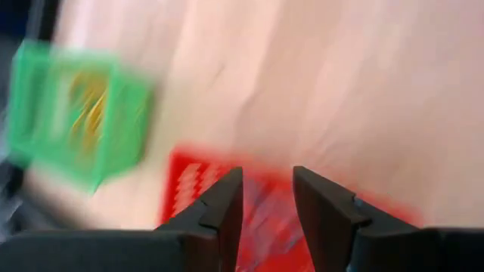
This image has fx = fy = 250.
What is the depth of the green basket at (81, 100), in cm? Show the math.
Real span: about 15.2 cm
Opposite edges: (9, 105), (145, 134)
Apparent span = sqrt((145 - 9)^2 + (134 - 105)^2) = 139 px
Depth = focal length * real span / apparent span = 250 * 15.2 / 139 = 27.3 cm
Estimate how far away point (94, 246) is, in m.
0.04
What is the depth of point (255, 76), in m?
0.20
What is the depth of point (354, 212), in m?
0.07
